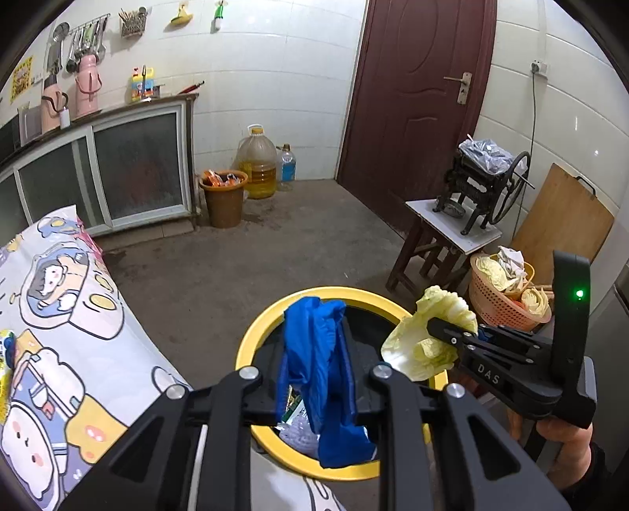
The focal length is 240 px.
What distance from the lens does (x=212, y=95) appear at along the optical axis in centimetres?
116.8

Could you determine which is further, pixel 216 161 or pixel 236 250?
pixel 216 161

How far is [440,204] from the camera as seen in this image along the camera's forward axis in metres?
0.799

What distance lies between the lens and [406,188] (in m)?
1.347

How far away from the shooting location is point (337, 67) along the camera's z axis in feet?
4.422

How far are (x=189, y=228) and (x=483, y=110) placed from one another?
1.621m

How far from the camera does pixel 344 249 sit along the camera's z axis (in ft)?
4.223

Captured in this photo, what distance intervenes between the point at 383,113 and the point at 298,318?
166.7 cm

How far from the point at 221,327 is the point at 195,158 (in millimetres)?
1241

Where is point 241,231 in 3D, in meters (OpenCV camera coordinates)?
(-0.400, -0.199, 1.273)

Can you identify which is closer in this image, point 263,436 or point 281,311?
point 263,436

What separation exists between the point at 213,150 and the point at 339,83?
1076 mm

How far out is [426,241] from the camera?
3.632 feet

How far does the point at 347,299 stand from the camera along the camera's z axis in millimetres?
358

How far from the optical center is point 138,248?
104.3cm

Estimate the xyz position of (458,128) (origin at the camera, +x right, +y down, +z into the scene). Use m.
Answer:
(0.711, -0.688, 0.890)

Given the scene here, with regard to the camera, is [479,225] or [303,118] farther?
[303,118]

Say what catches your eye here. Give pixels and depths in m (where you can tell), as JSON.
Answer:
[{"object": "cartoon-print cloth", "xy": [59, 314]}, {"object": "crumpled blue plastic bag", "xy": [318, 377], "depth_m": 0.089}]
